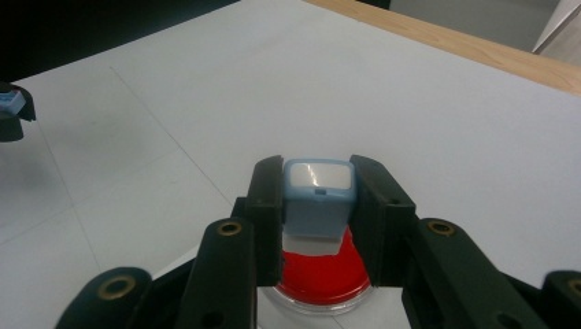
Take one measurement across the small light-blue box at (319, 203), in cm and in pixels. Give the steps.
Real size ≈ 2.6 cm
Opposite edges: (319, 159), (319, 236)
Size in the image = 236 − 159 = 77 px
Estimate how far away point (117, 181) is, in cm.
24.3
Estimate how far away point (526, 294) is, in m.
0.061
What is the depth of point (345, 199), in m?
0.088
